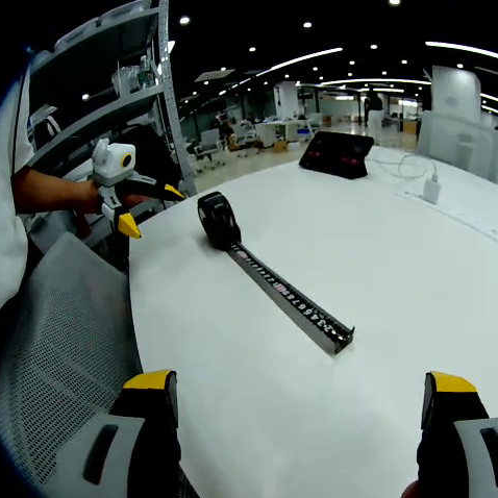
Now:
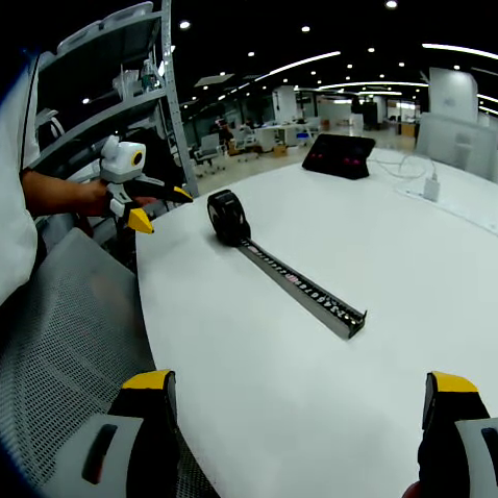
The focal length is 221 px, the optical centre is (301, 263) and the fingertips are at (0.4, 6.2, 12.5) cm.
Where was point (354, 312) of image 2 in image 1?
[341, 326]
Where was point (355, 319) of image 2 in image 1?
[342, 334]
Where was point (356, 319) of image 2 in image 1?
[344, 334]
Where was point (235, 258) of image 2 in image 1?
[225, 263]
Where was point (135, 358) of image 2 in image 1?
[127, 364]
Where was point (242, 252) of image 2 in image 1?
[231, 257]
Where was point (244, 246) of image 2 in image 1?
[233, 250]
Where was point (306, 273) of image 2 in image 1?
[294, 283]
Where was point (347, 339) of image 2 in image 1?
[333, 354]
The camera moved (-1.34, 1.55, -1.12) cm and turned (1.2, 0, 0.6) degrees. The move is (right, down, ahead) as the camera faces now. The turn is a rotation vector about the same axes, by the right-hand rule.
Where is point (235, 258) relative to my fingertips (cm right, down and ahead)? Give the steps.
Match in image 1: (225, 263)
Lens distortion: too large to triangulate
Depth: about 33.3 cm
Right of the camera: about -10.2 cm
Down from the camera: about -0.8 cm
From the fingertips = (right, down, depth) - fingertips = (-10.2, -0.8, 33.3) - (0.4, 6.2, 12.5) = (-10.6, -7.0, 20.8) cm
Between the fingers? no
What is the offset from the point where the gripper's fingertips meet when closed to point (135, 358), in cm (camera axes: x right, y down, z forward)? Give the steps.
Match in image 1: (127, 364)
Lens distortion: too large to triangulate
Depth: about 21.1 cm
Right of the camera: about -21.9 cm
Down from the camera: about 12.6 cm
From the fingertips = (right, down, depth) - fingertips = (-21.9, 12.6, 21.1) - (0.4, 6.2, 12.5) = (-22.3, 6.4, 8.6) cm
Between the fingers? no
